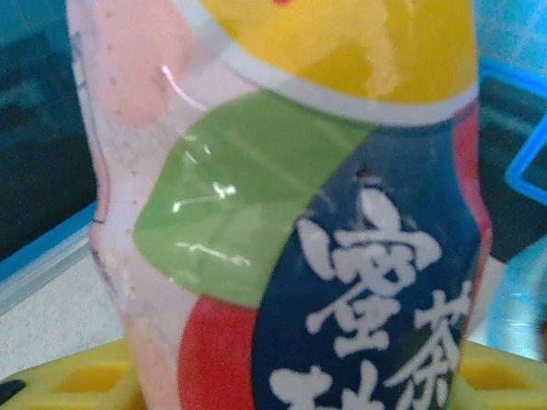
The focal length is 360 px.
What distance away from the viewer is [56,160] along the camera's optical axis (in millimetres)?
589

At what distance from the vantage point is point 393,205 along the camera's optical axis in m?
0.056

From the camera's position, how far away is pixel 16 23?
456 mm

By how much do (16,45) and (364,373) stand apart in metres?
0.588

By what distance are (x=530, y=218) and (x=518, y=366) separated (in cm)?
55.8

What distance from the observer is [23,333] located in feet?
1.705

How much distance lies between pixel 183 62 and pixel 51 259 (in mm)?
687

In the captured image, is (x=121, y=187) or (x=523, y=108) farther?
(x=523, y=108)

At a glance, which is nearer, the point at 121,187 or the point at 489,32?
the point at 121,187

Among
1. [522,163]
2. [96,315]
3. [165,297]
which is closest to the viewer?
[165,297]

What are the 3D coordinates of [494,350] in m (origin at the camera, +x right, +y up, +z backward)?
(0.045, -0.030, -0.072)

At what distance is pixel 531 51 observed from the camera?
403 mm

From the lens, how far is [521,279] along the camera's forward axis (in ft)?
0.815

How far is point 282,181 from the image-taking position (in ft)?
0.178

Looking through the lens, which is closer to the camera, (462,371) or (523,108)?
(462,371)

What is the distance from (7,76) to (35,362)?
15.24 inches

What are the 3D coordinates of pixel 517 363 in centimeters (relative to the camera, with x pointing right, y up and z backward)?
(4.6, -3.0, -6.7)

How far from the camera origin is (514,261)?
0.905 feet

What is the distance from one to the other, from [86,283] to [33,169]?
0.198 meters

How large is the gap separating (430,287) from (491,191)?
57.0 centimetres

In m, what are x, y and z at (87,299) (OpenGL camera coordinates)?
(-0.285, -0.145, -0.553)

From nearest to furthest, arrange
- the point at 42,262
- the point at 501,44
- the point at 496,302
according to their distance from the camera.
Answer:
the point at 496,302 → the point at 501,44 → the point at 42,262

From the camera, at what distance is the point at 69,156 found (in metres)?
0.603
